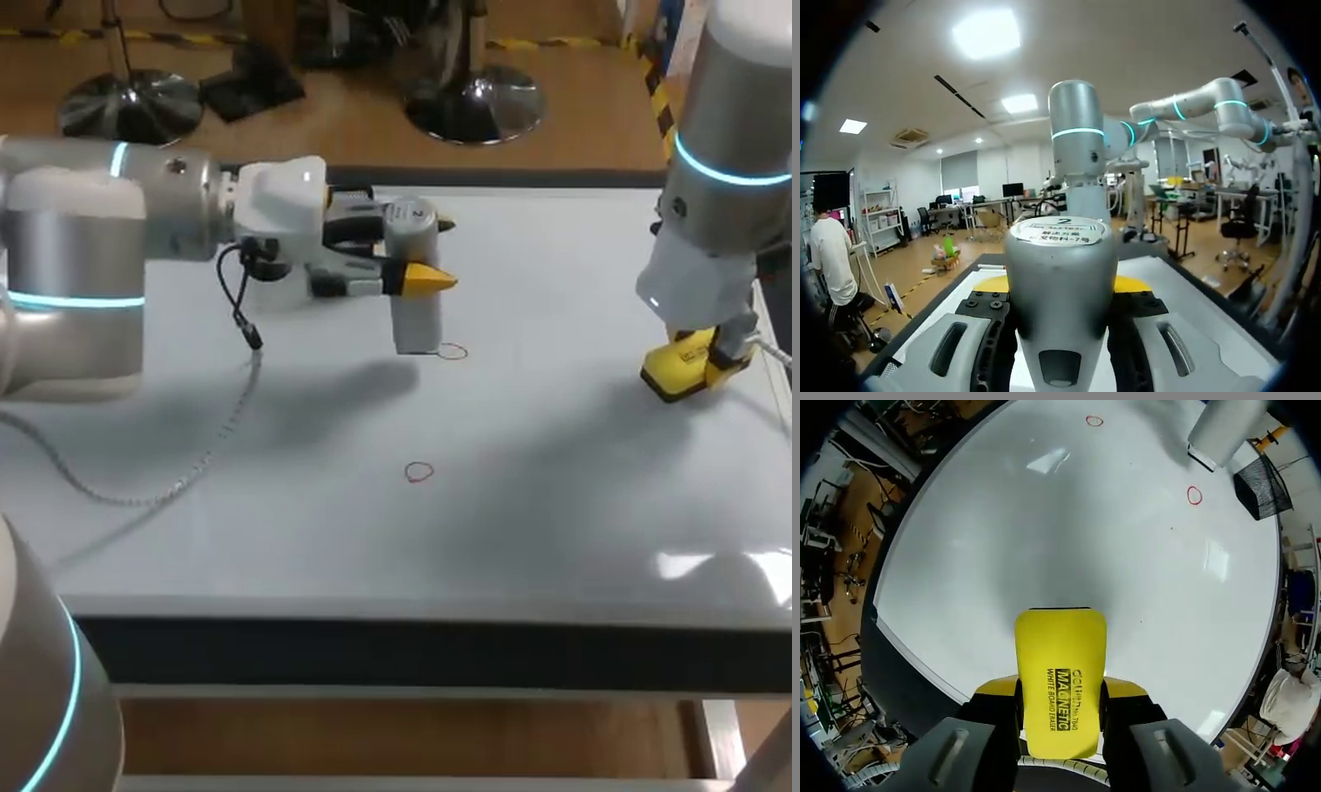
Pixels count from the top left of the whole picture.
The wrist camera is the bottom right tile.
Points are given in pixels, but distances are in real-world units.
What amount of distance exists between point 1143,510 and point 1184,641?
0.466ft

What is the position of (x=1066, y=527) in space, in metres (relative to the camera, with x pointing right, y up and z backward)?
(0.005, 0.062, -0.159)

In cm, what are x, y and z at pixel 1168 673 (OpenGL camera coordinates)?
(11.4, -8.2, -15.8)

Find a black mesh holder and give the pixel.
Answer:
(1261, 486)

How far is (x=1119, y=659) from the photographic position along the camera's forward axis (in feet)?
0.519

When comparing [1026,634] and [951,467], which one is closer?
[1026,634]

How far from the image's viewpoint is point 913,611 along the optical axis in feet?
0.520

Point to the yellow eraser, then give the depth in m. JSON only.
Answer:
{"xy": [1062, 665], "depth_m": 0.090}

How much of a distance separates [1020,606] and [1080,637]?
8.3cm

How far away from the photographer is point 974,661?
0.158 meters

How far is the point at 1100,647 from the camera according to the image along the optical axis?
91 mm

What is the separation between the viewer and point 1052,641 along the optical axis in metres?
0.090

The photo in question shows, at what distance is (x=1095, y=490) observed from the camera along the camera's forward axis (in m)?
0.159

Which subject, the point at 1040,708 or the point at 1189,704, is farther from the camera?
the point at 1189,704

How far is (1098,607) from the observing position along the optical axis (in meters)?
0.159

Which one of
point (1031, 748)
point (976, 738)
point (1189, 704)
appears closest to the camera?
point (976, 738)

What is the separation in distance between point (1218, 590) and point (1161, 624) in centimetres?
9.5

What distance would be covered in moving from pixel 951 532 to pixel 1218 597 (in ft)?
1.016

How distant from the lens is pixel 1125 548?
0.521 feet
